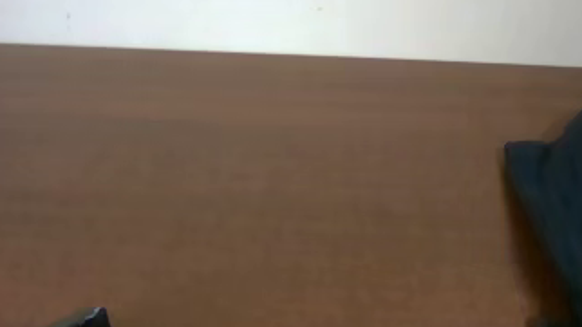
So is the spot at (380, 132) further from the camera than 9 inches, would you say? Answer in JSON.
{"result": true}
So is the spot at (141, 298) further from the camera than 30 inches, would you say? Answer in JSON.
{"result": false}
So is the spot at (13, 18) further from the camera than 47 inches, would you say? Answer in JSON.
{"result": false}
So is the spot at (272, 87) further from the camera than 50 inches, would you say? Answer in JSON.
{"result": false}
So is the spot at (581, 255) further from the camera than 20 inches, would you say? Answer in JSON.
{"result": false}
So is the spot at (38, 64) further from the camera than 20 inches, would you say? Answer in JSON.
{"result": true}
